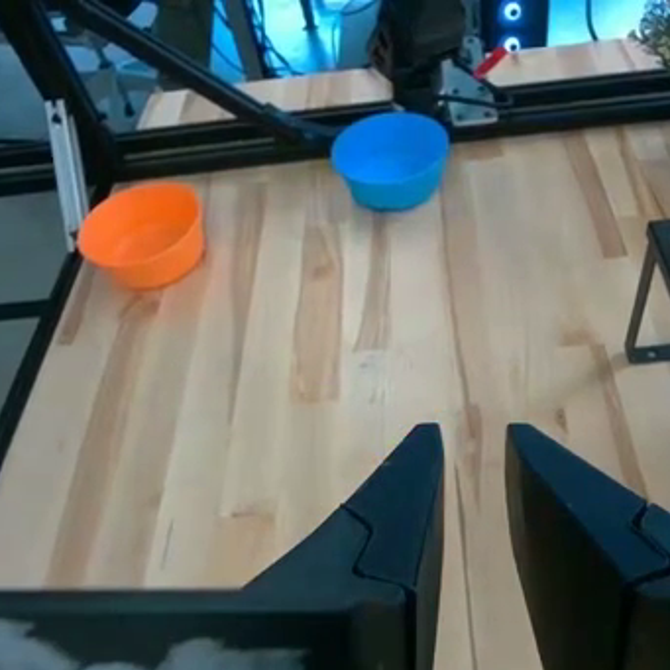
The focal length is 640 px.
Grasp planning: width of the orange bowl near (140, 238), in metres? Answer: 0.119 metres
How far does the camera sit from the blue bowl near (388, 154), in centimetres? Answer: 68.3 centimetres
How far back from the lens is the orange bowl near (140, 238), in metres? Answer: 0.644 metres
